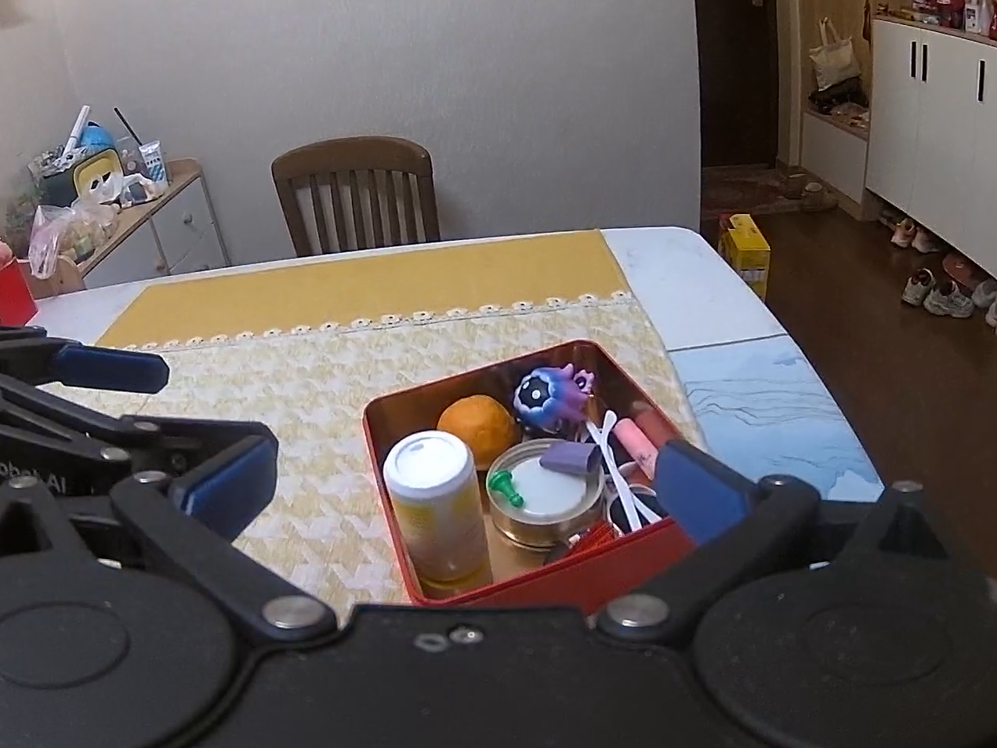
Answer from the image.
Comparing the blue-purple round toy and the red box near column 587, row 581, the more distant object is the blue-purple round toy.
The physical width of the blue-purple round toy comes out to 5.1 cm.
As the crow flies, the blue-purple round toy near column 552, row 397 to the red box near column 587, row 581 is 14.3 cm.
